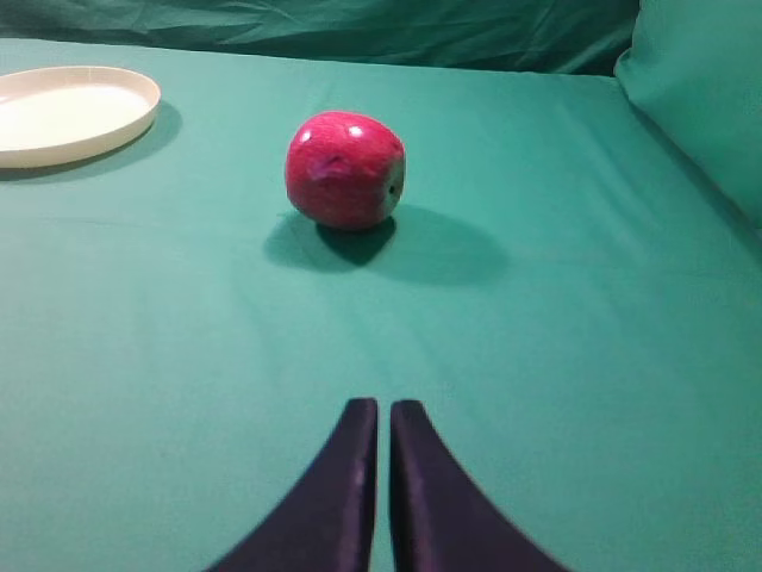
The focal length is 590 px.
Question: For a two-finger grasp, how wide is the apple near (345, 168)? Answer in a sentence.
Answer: To grasp the apple near (345, 168), the gripper must open about 0.079 meters.

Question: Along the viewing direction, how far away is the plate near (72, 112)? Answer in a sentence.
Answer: The depth of the plate near (72, 112) is 0.549 meters.

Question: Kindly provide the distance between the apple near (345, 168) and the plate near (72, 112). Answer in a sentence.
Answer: The 3D distance between the apple near (345, 168) and the plate near (72, 112) comes to 0.333 meters.

